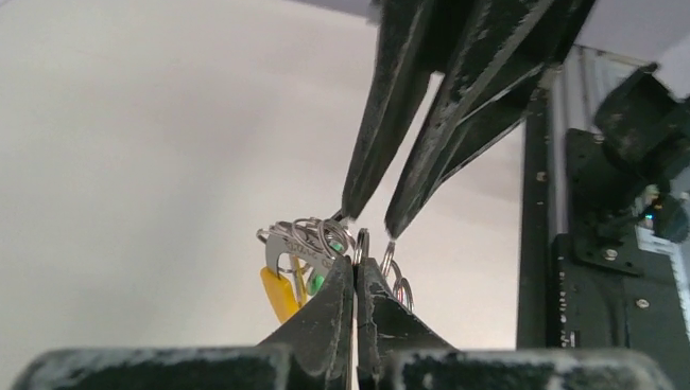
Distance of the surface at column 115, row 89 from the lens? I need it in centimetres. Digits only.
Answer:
54.5
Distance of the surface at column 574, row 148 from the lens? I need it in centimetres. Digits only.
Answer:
52.0
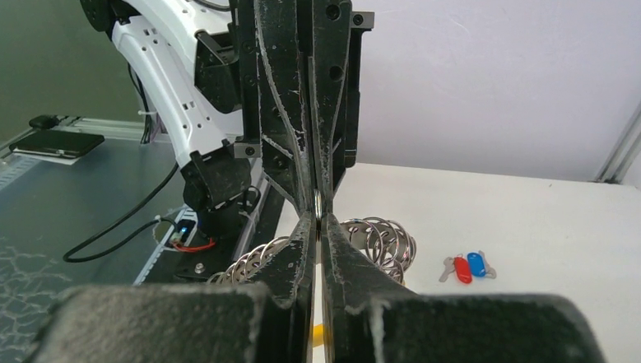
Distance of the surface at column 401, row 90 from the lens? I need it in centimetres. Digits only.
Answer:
71.5
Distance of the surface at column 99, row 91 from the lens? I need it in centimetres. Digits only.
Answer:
85.7
